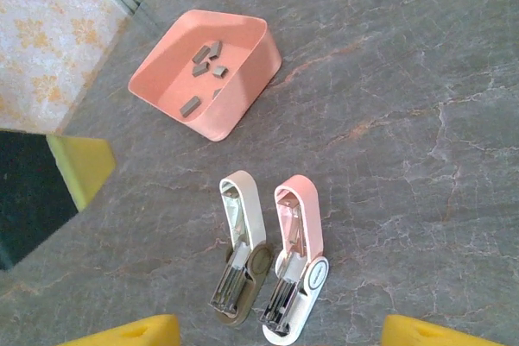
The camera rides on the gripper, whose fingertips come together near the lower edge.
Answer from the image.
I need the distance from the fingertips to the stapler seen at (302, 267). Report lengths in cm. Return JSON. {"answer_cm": 13.2}
